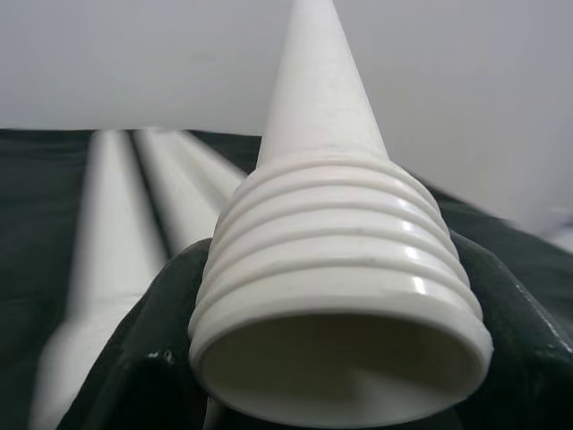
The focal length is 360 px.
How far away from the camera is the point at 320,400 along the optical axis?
6.7 cm

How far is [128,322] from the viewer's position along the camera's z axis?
0.201ft

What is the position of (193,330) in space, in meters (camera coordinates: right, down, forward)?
(-0.015, 0.019, 0.058)

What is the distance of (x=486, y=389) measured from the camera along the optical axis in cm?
5.8

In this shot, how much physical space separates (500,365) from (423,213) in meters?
0.026

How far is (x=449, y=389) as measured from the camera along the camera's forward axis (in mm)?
60

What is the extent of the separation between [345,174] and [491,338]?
0.115 ft

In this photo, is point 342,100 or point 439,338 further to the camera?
point 342,100

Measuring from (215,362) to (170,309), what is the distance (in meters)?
0.012

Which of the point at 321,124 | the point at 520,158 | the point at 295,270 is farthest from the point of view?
the point at 520,158

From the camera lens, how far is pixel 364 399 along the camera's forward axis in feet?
0.219

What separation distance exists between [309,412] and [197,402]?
0.021m

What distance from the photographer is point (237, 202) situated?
0.215 ft

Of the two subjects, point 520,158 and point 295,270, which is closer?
point 295,270

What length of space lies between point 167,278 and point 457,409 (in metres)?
0.057

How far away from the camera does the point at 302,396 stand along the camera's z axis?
0.068 metres

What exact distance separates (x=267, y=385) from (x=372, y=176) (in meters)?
0.042

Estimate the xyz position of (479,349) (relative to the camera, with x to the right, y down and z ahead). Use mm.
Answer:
(29, 21, 53)

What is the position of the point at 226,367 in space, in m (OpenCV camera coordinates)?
(-0.010, 0.027, 0.062)

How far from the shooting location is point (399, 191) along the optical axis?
0.198 feet

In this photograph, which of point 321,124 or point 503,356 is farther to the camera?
point 321,124

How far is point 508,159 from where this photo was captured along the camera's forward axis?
812 millimetres

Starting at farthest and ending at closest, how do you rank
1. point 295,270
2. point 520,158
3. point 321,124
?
1. point 520,158
2. point 321,124
3. point 295,270
